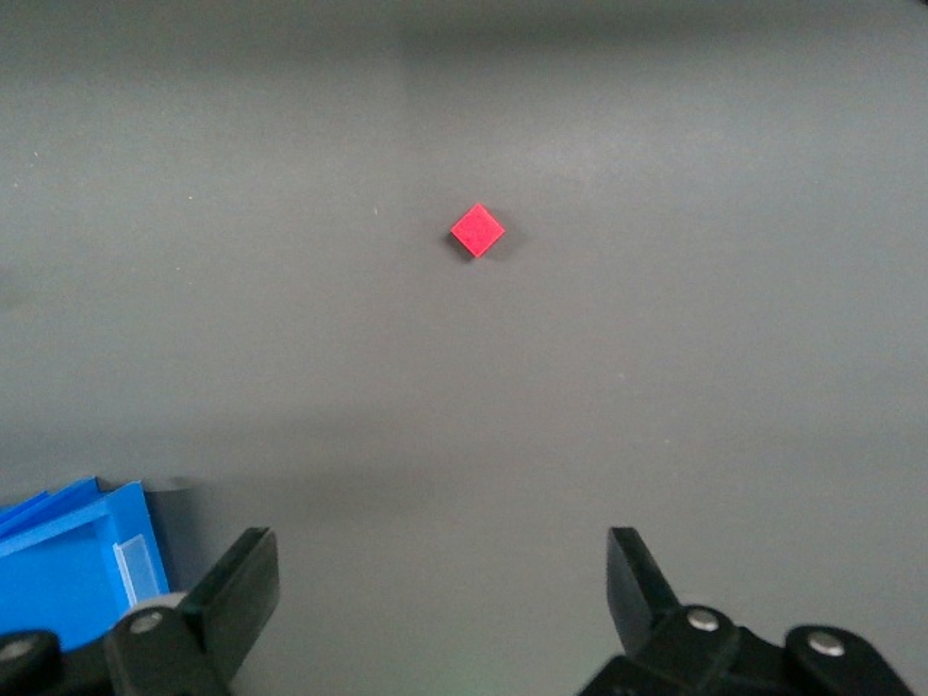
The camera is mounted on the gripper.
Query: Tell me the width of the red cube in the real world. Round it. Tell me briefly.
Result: I'd put it at 4 cm.
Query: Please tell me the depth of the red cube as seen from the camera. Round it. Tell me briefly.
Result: Estimated at 52 cm.
